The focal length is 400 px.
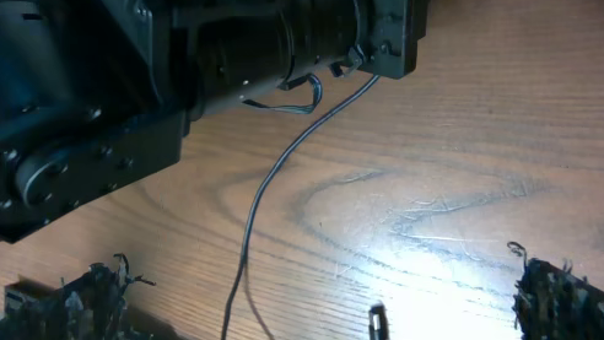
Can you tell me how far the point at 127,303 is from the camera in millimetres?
478

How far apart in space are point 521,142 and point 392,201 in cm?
10.3

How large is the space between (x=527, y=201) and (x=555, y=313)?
0.724ft

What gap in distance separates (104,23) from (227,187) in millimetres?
260

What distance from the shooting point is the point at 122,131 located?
128 millimetres

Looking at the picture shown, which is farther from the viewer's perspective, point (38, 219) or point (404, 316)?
point (404, 316)

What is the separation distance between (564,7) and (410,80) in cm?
11.0

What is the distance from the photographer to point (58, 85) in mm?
118

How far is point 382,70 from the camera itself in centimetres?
22.3

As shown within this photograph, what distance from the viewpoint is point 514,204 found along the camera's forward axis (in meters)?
0.28

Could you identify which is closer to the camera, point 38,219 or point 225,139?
point 38,219

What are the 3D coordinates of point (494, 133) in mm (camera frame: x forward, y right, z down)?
(281, 138, -27)

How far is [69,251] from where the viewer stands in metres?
0.53

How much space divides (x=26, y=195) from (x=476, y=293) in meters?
0.29

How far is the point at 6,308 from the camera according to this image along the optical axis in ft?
1.87

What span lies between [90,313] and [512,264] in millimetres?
278

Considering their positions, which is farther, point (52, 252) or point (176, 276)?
point (52, 252)

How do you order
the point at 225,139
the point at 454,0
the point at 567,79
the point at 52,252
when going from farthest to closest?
the point at 52,252
the point at 225,139
the point at 454,0
the point at 567,79

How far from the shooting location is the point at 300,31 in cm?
18.1

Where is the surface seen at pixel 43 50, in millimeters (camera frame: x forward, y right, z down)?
(123, -80, -37)

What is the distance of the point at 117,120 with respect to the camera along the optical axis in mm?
128

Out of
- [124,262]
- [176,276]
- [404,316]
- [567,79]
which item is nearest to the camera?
[567,79]

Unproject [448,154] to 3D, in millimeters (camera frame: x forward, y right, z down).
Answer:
(297, 111, -12)
